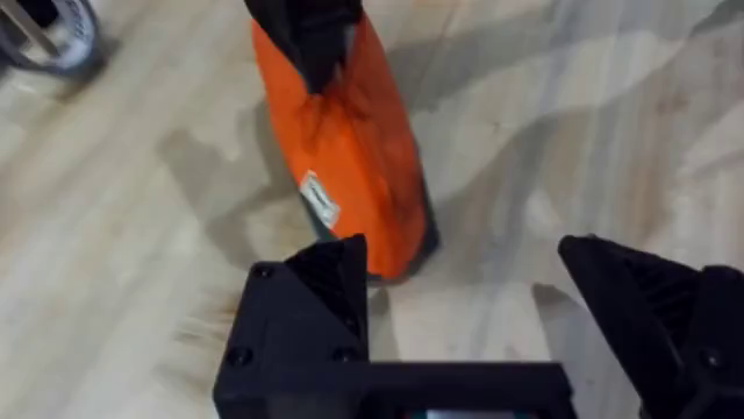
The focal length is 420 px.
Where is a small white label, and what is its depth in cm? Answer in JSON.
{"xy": [323, 205], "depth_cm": 28.1}
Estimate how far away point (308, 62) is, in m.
0.211
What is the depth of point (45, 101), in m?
0.440
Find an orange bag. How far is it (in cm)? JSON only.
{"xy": [342, 129], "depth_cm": 24.5}
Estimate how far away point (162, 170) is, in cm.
37.3
